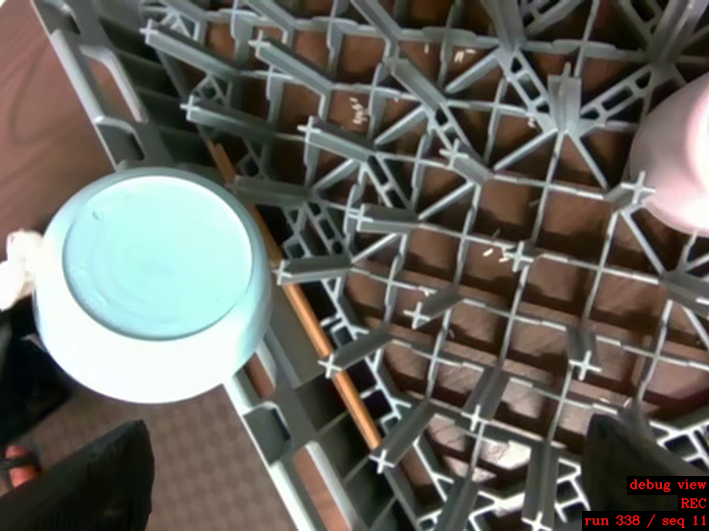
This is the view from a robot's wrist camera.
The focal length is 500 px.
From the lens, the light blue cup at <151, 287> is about 22.3 centimeters away.
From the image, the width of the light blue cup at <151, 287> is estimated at 11.1 centimeters.
